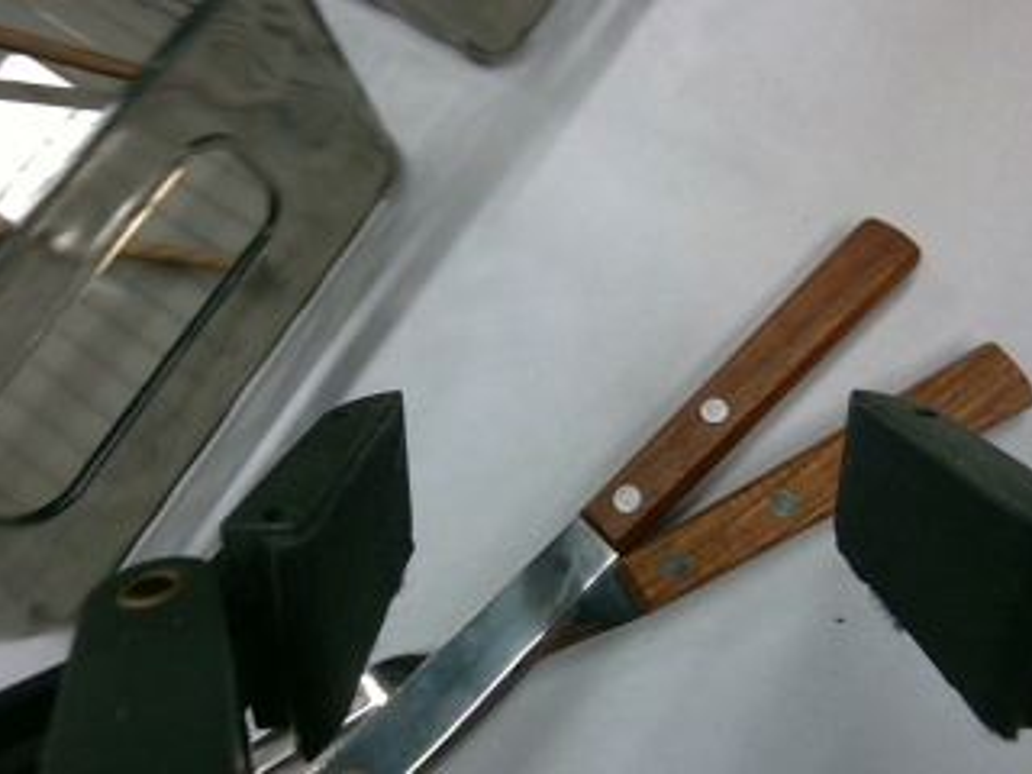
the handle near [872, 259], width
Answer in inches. 0.5 inches.
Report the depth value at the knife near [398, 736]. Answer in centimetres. 14.9 centimetres.
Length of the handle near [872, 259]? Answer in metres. 0.096 metres.
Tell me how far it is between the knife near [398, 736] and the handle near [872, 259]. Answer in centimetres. 14.8 centimetres.
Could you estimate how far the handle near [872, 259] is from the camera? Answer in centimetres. 15.9 centimetres.
